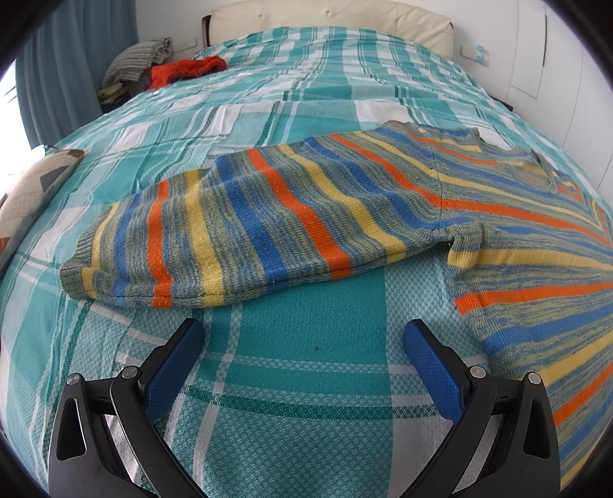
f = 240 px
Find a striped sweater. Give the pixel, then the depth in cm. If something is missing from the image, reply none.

383,203, 12.9 cm

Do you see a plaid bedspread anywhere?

yes

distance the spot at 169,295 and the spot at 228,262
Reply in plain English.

Roughly 3.5 cm in a straight line.

